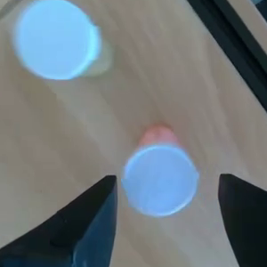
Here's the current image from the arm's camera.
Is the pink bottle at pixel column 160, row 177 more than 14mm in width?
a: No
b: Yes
b
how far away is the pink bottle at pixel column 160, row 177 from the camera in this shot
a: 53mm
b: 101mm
b
